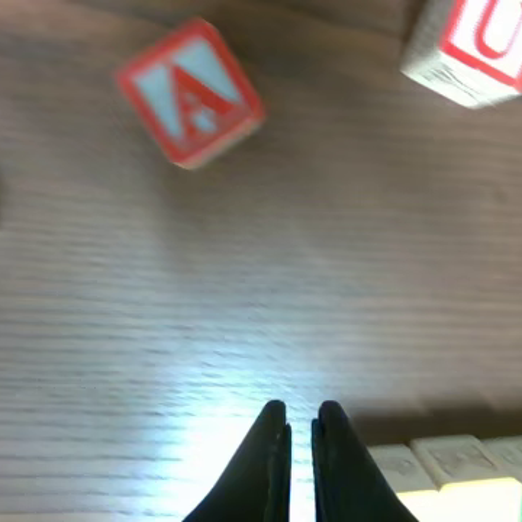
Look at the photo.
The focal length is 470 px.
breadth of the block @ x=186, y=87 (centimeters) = 3.0
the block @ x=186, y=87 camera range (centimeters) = 12.8
